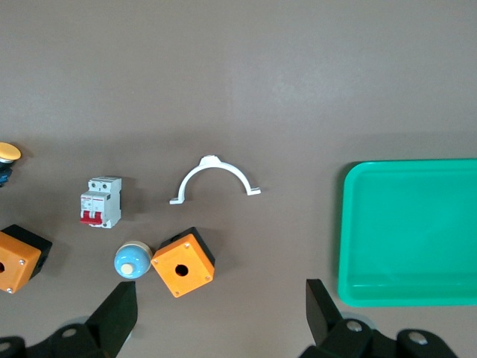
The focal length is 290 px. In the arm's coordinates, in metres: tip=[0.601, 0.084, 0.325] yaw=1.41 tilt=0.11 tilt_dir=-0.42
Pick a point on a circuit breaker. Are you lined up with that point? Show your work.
Circuit breaker: at (101, 201)
Going straight down, the gripper lands at: (236, 175)
Error right in the image ≈ -0.201 m
Error up in the image ≈ -0.028 m
Image right, in the arm's axes = (cos(yaw), sin(yaw)) = (cos(1.41), sin(1.41)) = (0.160, 0.987)
Image up, in the arm's axes = (-sin(yaw), cos(yaw)) = (-0.987, 0.160)
Move = error right × image right + error up × image up = -0.201 × (0.160, 0.987) + (-0.028) × (-0.987, 0.160) = (-0.005, -0.203) m
New position = tip + move = (0.601, 0.084) + (-0.005, -0.203) = (0.596, -0.119) m
Distance to move = √((-0.005)² + (-0.203)²) = 0.203 m
Lined up (within 0.02 m)? 0.203 ≥ 0.02, so no
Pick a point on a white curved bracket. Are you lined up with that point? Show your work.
White curved bracket: at (209, 160)
Going straight down, the gripper lands at: (236, 175)
Error right in the image ≈ -0.043 m
Error up in the image ≈ 0.023 m
Image right, in the arm's axes = (cos(yaw), sin(yaw)) = (cos(1.41), sin(1.41)) = (0.160, 0.987)
Image up, in the arm's axes = (-sin(yaw), cos(yaw)) = (-0.987, 0.160)
Move = error right × image right + error up × image up = -0.043 × (0.160, 0.987) + 0.023 × (-0.987, 0.160) = (-0.030, -0.039) m
New position = tip + move = (0.601, 0.084) + (-0.030, -0.039) = (0.571, 0.045) m
Distance to move = √((-0.030)² + (-0.039)²) = 0.049 m
Lined up (within 0.02 m)? 0.049 ≥ 0.02, so no
